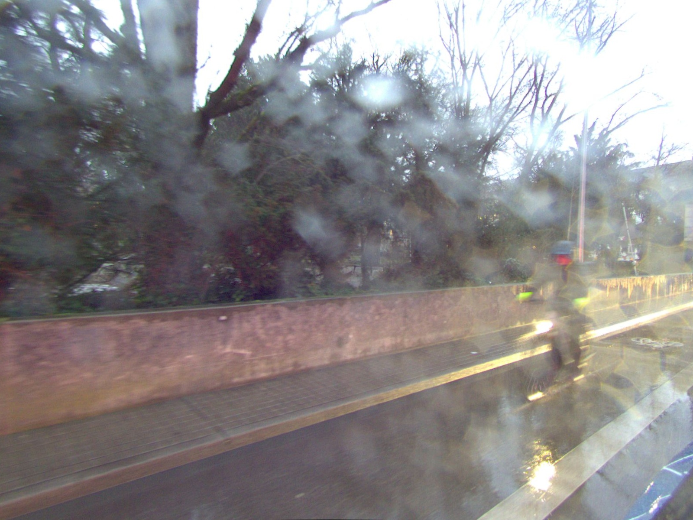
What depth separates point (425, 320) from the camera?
654 centimetres

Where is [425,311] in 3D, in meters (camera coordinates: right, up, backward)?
(1.18, -0.75, -6.53)

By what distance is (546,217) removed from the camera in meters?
20.1

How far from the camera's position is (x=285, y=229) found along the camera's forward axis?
20.5ft

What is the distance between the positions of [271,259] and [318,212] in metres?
1.00

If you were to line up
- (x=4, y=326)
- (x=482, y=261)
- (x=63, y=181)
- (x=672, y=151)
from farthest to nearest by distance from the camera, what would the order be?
(x=672, y=151), (x=482, y=261), (x=63, y=181), (x=4, y=326)

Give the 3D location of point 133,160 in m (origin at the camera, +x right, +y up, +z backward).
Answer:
(-3.11, 1.39, -6.15)

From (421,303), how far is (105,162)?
5.04 m

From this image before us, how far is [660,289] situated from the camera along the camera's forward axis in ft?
50.8

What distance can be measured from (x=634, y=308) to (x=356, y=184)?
29.0ft

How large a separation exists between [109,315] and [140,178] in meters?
2.06

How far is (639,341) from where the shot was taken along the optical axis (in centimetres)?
793

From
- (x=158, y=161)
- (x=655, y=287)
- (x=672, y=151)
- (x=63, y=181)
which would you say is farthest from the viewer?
(x=672, y=151)

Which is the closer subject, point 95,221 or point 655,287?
point 95,221

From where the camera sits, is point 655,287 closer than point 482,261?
No

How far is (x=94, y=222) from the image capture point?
547cm

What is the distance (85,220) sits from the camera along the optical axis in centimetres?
612

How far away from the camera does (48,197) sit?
17.5ft

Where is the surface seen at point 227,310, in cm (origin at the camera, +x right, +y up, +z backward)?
(-183, -74, -655)

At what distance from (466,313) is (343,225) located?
2511mm

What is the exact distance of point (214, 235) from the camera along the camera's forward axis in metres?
6.78

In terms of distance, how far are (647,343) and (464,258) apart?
11.6ft

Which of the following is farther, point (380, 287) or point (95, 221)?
point (380, 287)
